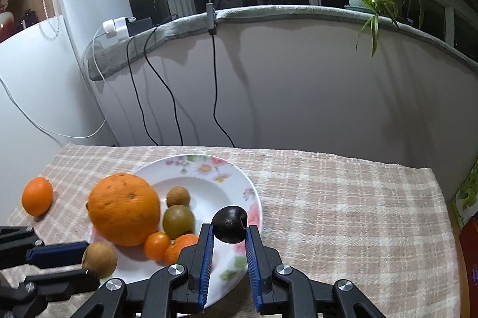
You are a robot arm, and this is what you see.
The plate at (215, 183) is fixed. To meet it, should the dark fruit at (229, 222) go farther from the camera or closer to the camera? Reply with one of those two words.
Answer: farther
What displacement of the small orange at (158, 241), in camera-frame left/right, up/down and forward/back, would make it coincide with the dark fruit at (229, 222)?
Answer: right: 61 mm; up: 29 mm; back: 46 mm
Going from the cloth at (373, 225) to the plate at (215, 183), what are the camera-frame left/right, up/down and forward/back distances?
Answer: left: 160 mm; up: 42 mm; forward: 49 mm
